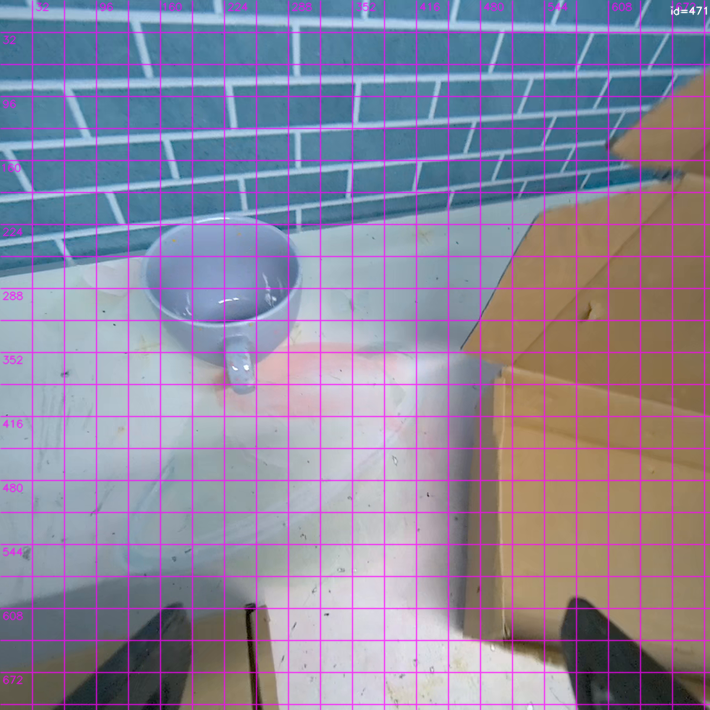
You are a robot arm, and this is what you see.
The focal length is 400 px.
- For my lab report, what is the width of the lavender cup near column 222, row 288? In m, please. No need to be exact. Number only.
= 0.13
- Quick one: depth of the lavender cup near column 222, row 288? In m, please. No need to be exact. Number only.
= 0.37
